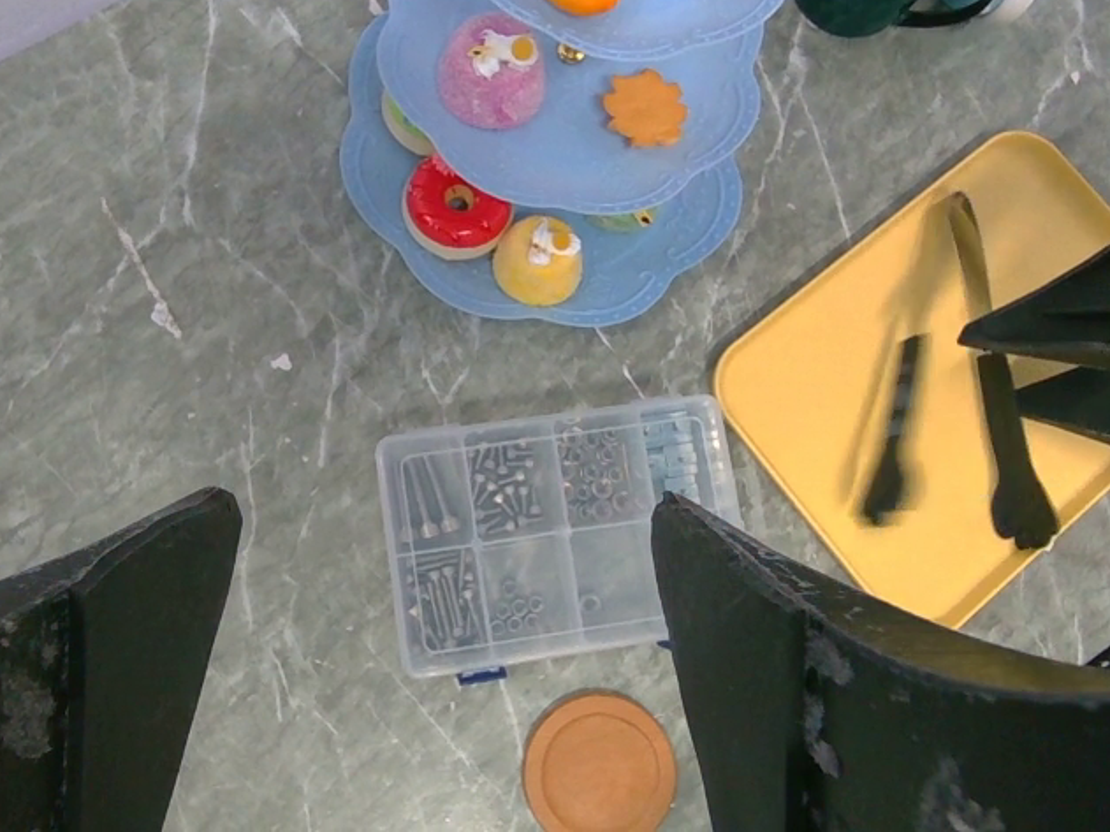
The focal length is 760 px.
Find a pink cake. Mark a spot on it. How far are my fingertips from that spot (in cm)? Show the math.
Where the fingertips would meet: pixel (440, 504), depth ~ 14.9 cm
Pink cake: pixel (491, 83), depth ~ 36.6 cm
Forward = object depth - fingertip depth = 36.6 - 14.9 = 21.7 cm
Right of the fingertips ~ 1.6 cm
Down from the fingertips ~ -17.8 cm
Distance = sqrt(forward**2 + right**2 + down**2) = sqrt(21.7**2 + 1.6**2 + (-17.8)**2) = 28.1 cm
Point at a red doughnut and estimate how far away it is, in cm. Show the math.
Position in the image: (454, 215)
Opposite edges: (406, 185), (494, 244)
Span in pixels = sqrt((494 - 406)**2 + (244 - 185)**2) = 106 px
Real span ~ 6.4 cm
Distance = focal length * real span / span in pixels = 760 * 6.4 / 106 = 45.9 cm
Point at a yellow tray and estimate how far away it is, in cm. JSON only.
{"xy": [806, 373], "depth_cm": 49.2}
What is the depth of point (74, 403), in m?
0.461
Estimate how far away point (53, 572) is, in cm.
10.0
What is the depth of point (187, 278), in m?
0.477
